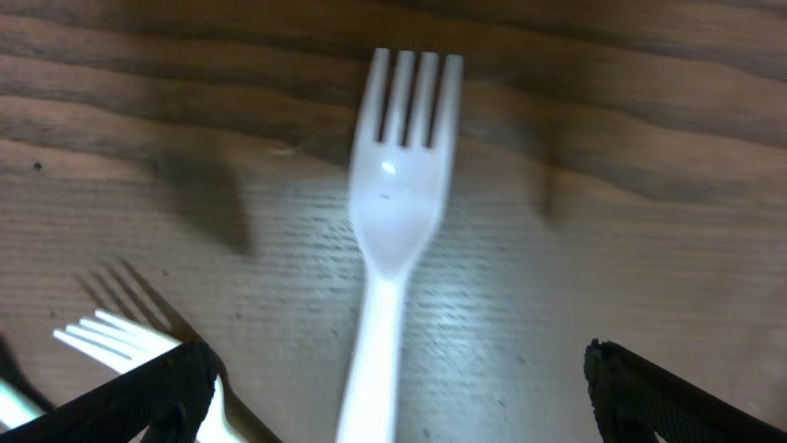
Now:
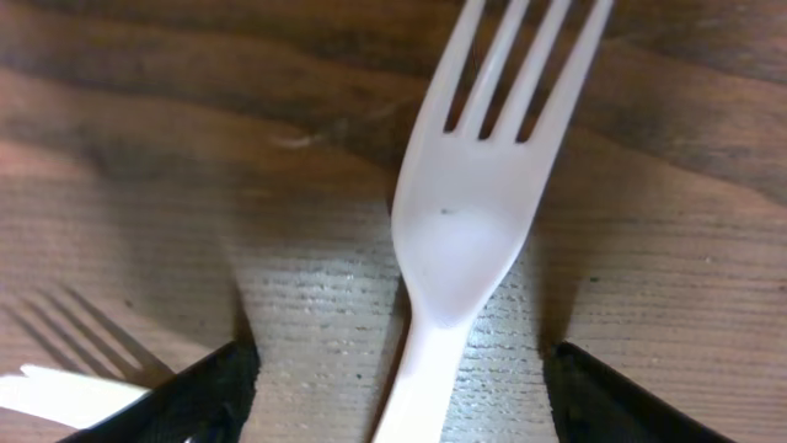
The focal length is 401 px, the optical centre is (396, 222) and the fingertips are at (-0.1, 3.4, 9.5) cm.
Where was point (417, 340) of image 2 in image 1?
[370, 292]
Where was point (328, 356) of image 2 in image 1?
[310, 314]
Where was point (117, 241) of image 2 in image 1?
[162, 225]
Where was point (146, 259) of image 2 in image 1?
[181, 237]
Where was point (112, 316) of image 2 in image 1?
[153, 283]
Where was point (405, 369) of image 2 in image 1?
[364, 319]
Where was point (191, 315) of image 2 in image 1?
[210, 281]
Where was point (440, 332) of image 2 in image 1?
[385, 284]
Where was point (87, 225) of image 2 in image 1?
[143, 213]
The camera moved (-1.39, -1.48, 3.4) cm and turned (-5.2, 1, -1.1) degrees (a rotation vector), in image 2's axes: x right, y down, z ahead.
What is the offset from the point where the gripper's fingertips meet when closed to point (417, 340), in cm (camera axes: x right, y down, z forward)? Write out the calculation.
Match in image 1: (370, 292)
Lens distortion: small
Without the rotation = (370, 292) rotated by (5.2, -1, 1.1) degrees = (362, 254)
Disparity in y = 254 − 340 = -86 px
Pixels from centre = 254 − 222 = 32 px
Depth = (focal length × move down − pixels from centre × move ahead) ÷ disparity = (401 × (-1.48) − 32 × 3.4) ÷ (-86) = (-593.48 − 108.8) ÷ (-86) = -702.28 ÷ (-86) = 8.2 cm
Right of the camera = (x − centre x) × depth ÷ focal length = (417 − 396) × 8.2 ÷ 401 = 0.4 cm
Down from the camera = (y − centre y) × depth ÷ focal length = (340 − 222) × 8.2 ÷ 401 = 2.4 cm
Offset = (right, down, depth) − fingertips = (0.4, 2.4, 8.2) − (-0.1, 3.4, 9.5) = (0.5, -1.0, -1.3) cm
Between the fingers? maybe
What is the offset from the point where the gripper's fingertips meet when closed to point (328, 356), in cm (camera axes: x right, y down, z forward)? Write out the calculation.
Match in image 1: (310, 314)
Lens distortion: small
Without the rotation = (310, 314) rotated by (5.2, -1, 1.1) degrees = (303, 275)
Disparity in y = 275 − 356 = -81 px
Pixels from centre = 275 − 222 = 53 px
Depth = (focal length × move down − pixels from centre × move ahead) ÷ disparity = (401 × (-1.48) − 53 × 3.4) ÷ (-81) = (-593.48 − 180.2) ÷ (-81) = -773.68 ÷ (-81) = 9.6 cm
Right of the camera = (x − centre x) × depth ÷ focal length = (328 − 396) × 9.6 ÷ 401 = -1.6 cm
Down from the camera = (y − centre y) × depth ÷ focal length = (356 − 222) × 9.6 ÷ 401 = 3.2 cm
Offset = (right, down, depth) − fingertips = (-1.6, 3.2, 9.6) − (-0.1, 3.4, 9.5) = (-1.5, -0.2, 0.1) cm
Between the fingers? yes
